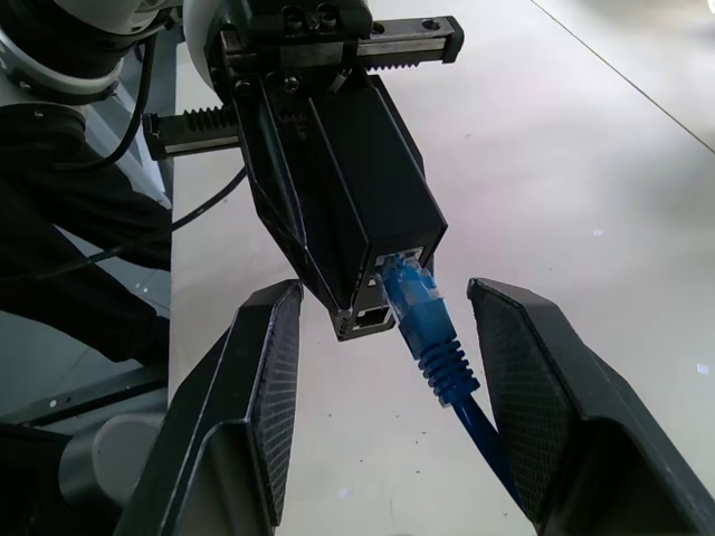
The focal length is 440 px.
(1) Quick one: depth of the small black box seen at (358, 180)?
Solution: Roughly 10.1 cm from the viewpoint.
(2) Is point (632, 102) or is point (381, 150) the farther one from the camera?
Solution: The farther one is point (632, 102).
(3) What depth does the camera see point (365, 147) at?
Solution: Point (365, 147) sits about 10.6 cm away.
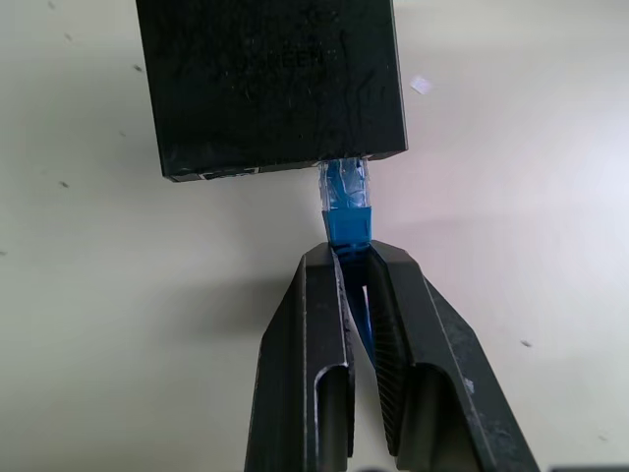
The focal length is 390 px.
(4) Quick one: depth of point (602, 287)?
Solution: Roughly 12.0 cm from the viewpoint.
(5) Is point (146, 16) or is point (490, 303) the farther one from the camera?
Solution: The farther one is point (490, 303).
(6) What depth does the camera see point (622, 180) at?
Solution: Point (622, 180) sits about 12.6 cm away.
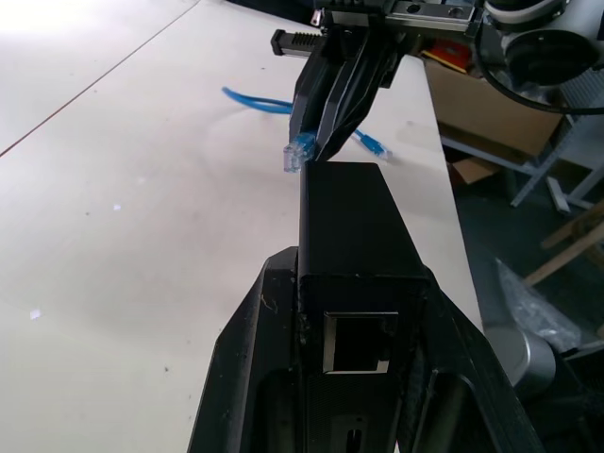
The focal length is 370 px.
(7) Quick one: depth of the small black box seen at (350, 223)?
Solution: Roughly 7.9 cm from the viewpoint.
(8) Is point (448, 249) or is point (381, 189) the farther one from the camera?
Solution: The farther one is point (448, 249).
(9) What depth does the camera see point (247, 224) at?
Solution: Point (247, 224) sits about 29.2 cm away.
